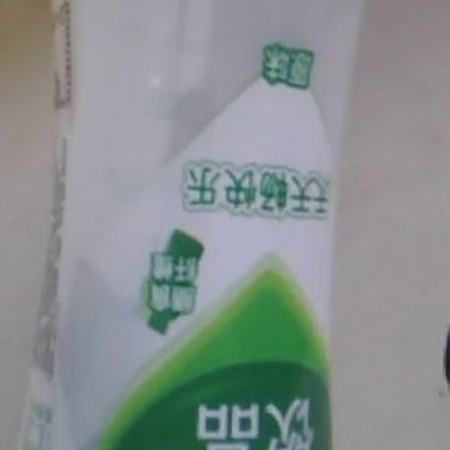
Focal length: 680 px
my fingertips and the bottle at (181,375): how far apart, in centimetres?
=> That's about 1.2 centimetres.
